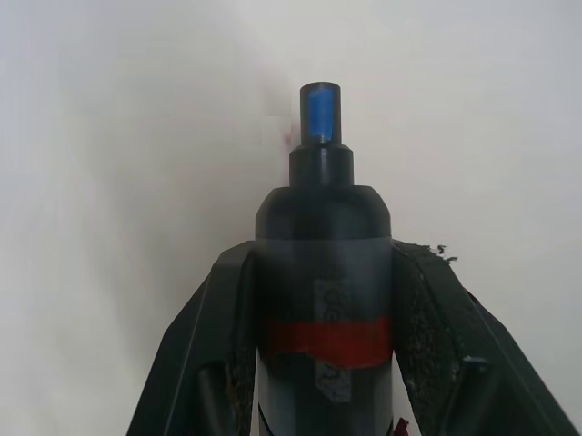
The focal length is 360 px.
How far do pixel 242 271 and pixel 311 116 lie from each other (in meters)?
0.038

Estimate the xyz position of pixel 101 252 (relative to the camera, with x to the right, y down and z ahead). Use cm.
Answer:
(-6.4, 1.1, 12.1)

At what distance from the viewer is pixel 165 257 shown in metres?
0.118

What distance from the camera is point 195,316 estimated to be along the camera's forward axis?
6.8cm

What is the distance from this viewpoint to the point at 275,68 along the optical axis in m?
0.117

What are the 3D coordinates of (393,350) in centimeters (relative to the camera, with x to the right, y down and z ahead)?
(2.3, 3.0, 8.2)

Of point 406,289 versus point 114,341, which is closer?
point 406,289

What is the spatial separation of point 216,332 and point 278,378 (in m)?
0.024

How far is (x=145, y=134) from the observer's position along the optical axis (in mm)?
121

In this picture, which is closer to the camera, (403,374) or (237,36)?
(403,374)

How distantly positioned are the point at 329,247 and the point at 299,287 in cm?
1.1

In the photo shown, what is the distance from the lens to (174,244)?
117 millimetres

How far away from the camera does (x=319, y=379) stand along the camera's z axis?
0.243ft

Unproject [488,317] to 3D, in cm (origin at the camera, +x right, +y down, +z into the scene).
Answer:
(3.6, 1.7, 6.4)

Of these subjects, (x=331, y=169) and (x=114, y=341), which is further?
(x=114, y=341)

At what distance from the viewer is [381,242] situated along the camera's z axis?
79 millimetres

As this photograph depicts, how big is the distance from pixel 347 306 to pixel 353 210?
0.020 metres

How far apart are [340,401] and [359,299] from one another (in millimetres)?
22

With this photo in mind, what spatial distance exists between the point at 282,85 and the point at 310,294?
72 mm

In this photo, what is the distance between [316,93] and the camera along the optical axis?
0.080 metres

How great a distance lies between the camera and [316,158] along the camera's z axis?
81 millimetres
